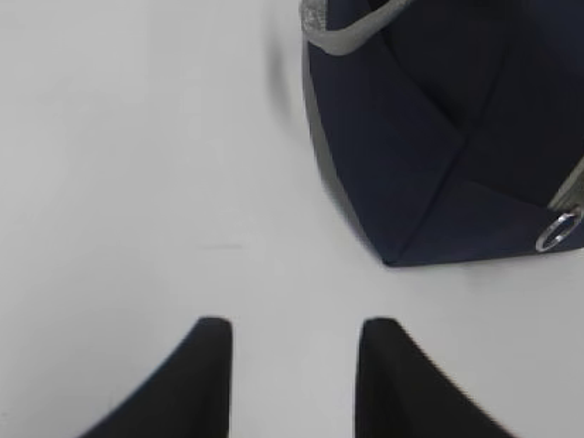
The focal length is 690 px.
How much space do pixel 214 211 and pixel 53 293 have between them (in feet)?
0.354

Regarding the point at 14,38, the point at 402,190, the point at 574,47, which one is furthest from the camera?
the point at 14,38

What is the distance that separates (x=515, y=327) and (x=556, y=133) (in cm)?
13.0

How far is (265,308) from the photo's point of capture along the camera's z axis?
1.321ft

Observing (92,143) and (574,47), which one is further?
(92,143)

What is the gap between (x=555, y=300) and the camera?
405 millimetres

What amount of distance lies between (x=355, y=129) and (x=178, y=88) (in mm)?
162

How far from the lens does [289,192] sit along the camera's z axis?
455mm

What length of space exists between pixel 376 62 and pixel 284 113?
5.26 inches

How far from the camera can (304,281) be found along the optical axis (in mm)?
414

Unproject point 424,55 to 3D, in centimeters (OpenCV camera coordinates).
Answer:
(6.6, -8.1, 34.4)

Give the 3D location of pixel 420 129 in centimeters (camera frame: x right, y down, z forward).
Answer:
(6.7, -4.7, 36.0)

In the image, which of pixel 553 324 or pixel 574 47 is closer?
pixel 574 47

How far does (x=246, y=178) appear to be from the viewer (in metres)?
0.461

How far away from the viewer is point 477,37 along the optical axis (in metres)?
0.309

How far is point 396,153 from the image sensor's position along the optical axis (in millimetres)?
382

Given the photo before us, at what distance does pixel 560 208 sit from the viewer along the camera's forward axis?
353 millimetres

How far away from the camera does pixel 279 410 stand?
0.367m

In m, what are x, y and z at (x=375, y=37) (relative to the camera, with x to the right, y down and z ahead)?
(0.045, -0.097, 0.371)

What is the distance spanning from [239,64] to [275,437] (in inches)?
11.28

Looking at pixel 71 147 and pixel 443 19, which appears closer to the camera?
pixel 443 19

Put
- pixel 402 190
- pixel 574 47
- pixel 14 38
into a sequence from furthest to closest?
pixel 14 38 → pixel 402 190 → pixel 574 47

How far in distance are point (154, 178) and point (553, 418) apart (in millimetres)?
277
